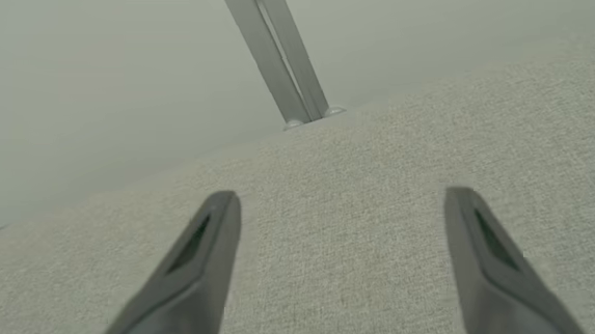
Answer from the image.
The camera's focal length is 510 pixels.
Of point <411, 137> and point <265, 70>, nearest the camera position is point <411, 137>.
Point <288, 32> lies at roughly 731 millimetres from the camera.
Measured from the camera, point <490, 47> is 713 millimetres away.
The camera depth at point <184, 39> is 750 millimetres.
The distance from point <288, 32> to point <184, 39> is 152 millimetres.
The distance from point <411, 137> to point <423, 43> is 390 millimetres.
